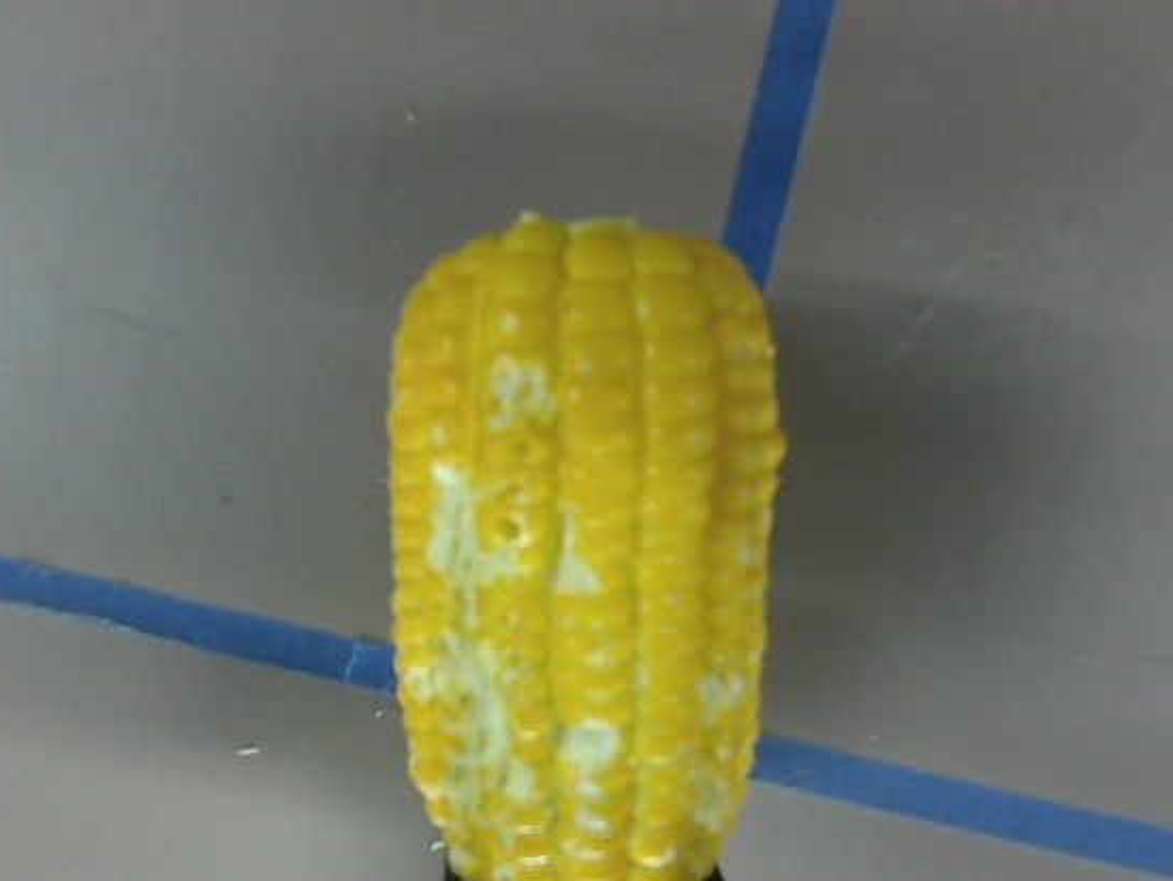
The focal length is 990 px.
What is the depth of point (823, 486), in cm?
19.5
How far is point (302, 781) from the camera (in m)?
0.215
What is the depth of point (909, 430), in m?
0.192
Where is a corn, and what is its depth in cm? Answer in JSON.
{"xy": [586, 443], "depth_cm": 10.4}
